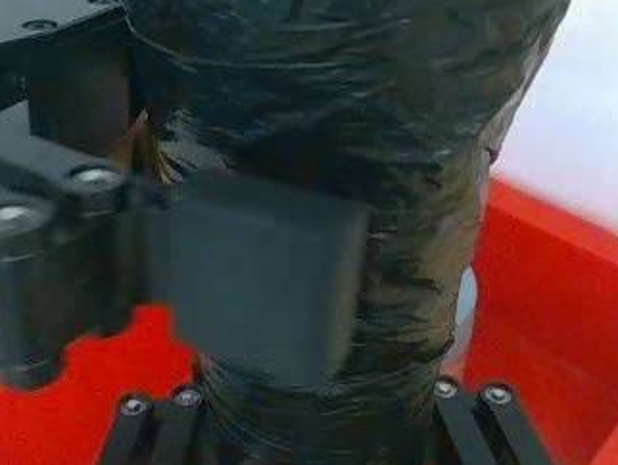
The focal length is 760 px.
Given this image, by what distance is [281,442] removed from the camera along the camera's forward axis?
0.121 m

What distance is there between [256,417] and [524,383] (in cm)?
22.7

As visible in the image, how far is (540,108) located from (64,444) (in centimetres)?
22.9

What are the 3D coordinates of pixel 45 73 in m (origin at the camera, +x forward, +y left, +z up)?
(0.105, 0.038, 0.023)

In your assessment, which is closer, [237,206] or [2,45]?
[237,206]

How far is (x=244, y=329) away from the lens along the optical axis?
0.085 m

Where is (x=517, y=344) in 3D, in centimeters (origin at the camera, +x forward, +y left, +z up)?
(33.4, -8.9, -4.8)

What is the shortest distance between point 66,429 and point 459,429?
0.665ft

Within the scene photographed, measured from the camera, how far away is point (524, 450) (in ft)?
0.442

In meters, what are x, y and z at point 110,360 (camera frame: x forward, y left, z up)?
(0.301, 0.079, -0.050)

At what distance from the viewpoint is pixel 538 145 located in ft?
1.017

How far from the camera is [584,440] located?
30.6 centimetres

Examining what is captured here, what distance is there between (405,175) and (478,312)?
0.271 m

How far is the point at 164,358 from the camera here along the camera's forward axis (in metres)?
0.324

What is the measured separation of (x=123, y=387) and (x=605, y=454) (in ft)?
0.595

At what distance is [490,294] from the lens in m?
0.335

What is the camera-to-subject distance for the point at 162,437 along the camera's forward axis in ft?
0.454

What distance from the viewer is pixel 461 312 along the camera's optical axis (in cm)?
25.3
